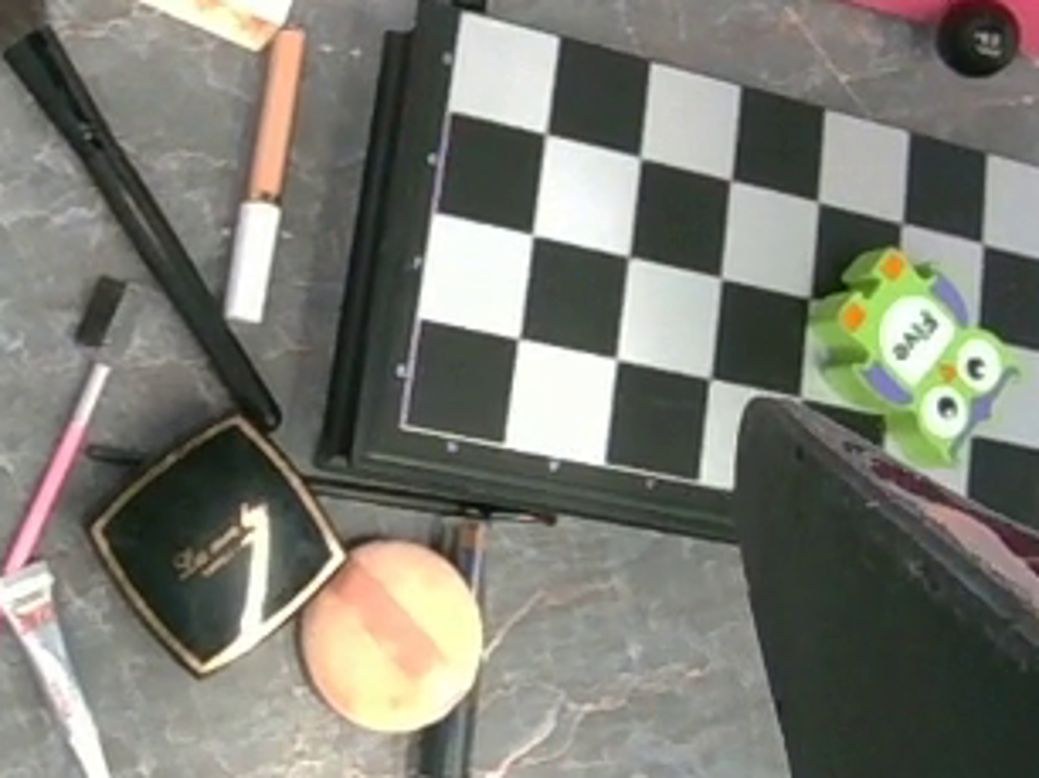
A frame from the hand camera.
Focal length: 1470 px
Question: In a 1x2 grid whose cells are indexed by decreasing x, which cell contains the black square compact, column 0 or column 1?
Answer: Column 1

Question: Moving the black square compact the greatest distance sideways to touch a side border, which border, left or right, would it touch?
Answer: Right

